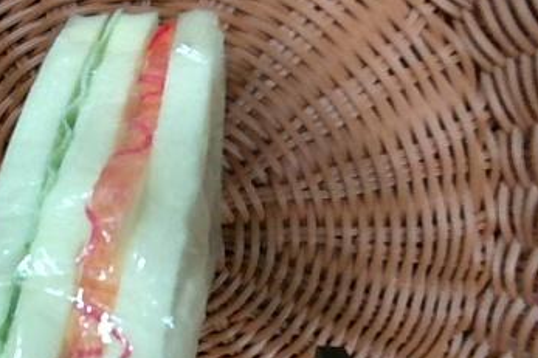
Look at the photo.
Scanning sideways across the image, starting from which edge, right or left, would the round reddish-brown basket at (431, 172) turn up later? Left.
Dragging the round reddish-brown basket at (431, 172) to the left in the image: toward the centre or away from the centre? Toward the centre.
